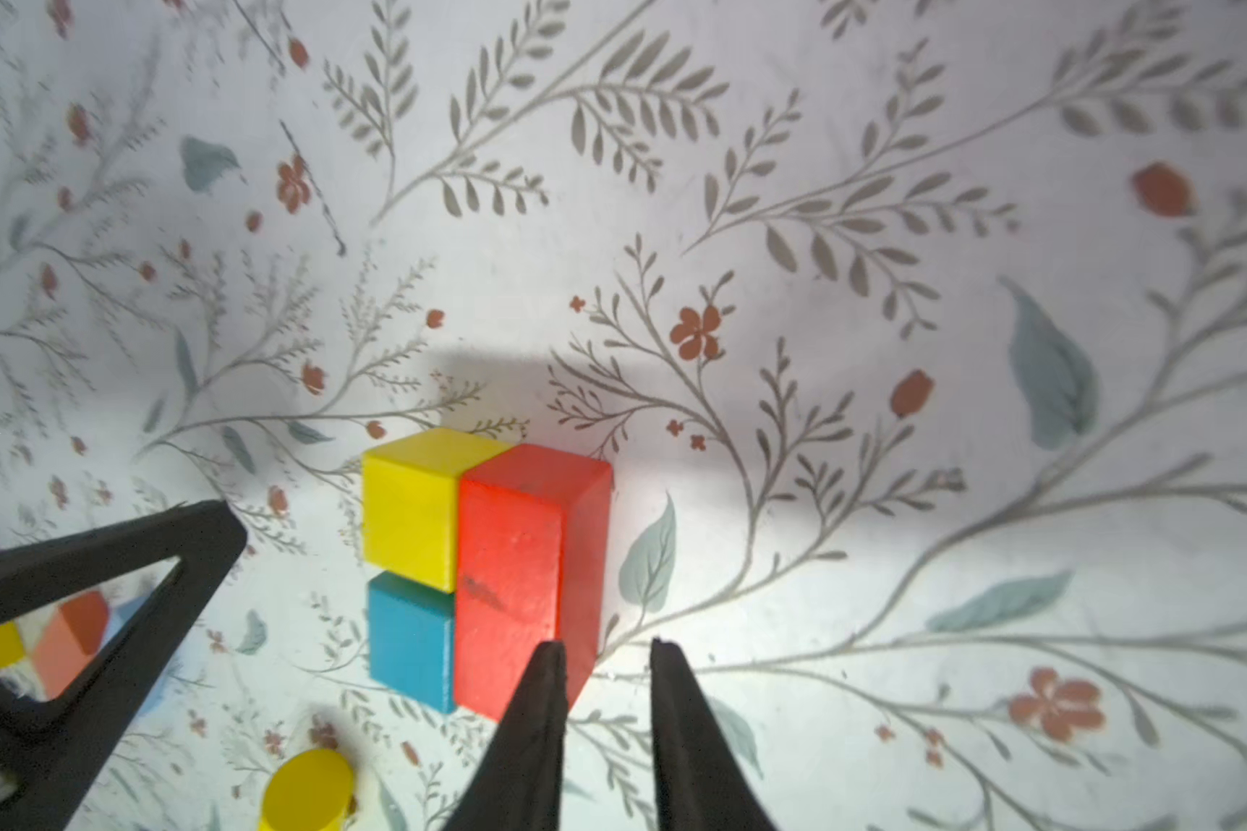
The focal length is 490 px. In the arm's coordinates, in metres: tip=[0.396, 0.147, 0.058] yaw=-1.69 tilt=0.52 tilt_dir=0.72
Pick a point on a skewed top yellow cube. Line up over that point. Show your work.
Skewed top yellow cube: pixel (413, 470)
Going straight down, the gripper lands at: (662, 572)
Gap right in the picture ≈ -0.055 m
Gap up in the picture ≈ 0.029 m
Picture right, in the arm's axes = (cos(yaw), sin(yaw)) = (cos(-1.69), sin(-1.69)) = (-0.119, -0.993)
Picture up, in the arm's axes = (-sin(yaw), cos(yaw)) = (0.993, -0.119)
Move = gap right × picture right + gap up × picture up = -0.055 × (-0.119, -0.993) + 0.029 × (0.993, -0.119) = (0.035, 0.051) m
New position = tip + move = (0.396, 0.147) + (0.035, 0.051) = (0.431, 0.198) m
Length of the move = √(0.035² + 0.051²) = 0.062 m
Lined up before the move (within 0.02 m)? 0.062 ≥ 0.02, so no
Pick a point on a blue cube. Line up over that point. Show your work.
Blue cube: pixel (408, 609)
Going straight down, the gripper lands at: (662, 572)
Gap right in the picture ≈ -0.061 m
Gap up in the picture ≈ -0.007 m
Picture right, in the arm's axes = (cos(yaw), sin(yaw)) = (cos(-1.69), sin(-1.69)) = (-0.119, -0.993)
Picture up, in the arm's axes = (-sin(yaw), cos(yaw)) = (0.993, -0.119)
Move = gap right × picture right + gap up × picture up = -0.061 × (-0.119, -0.993) + (-0.007) × (0.993, -0.119) = (0.000, 0.061) m
New position = tip + move = (0.396, 0.147) + (0.000, 0.061) = (0.396, 0.208) m
Length of the move = √(0.000² + 0.061²) = 0.061 m
Lined up before the move (within 0.02 m)? 0.061 ≥ 0.02, so no
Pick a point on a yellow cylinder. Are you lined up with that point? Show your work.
Yellow cylinder: pixel (307, 798)
Going straight down, the gripper lands at: (662, 572)
Gap right in the picture ≈ -0.131 m
Gap up in the picture ≈ -0.101 m
Picture right, in the arm's axes = (cos(yaw), sin(yaw)) = (cos(-1.69), sin(-1.69)) = (-0.119, -0.993)
Picture up, in the arm's axes = (-sin(yaw), cos(yaw)) = (0.993, -0.119)
Move = gap right × picture right + gap up × picture up = -0.131 × (-0.119, -0.993) + (-0.101) × (0.993, -0.119) = (-0.085, 0.142) m
New position = tip + move = (0.396, 0.147) + (-0.085, 0.142) = (0.311, 0.289) m
Length of the move = √((-0.085)² + 0.142²) = 0.165 m
Lined up (within 0.02 m)? 0.165 ≥ 0.02, so no
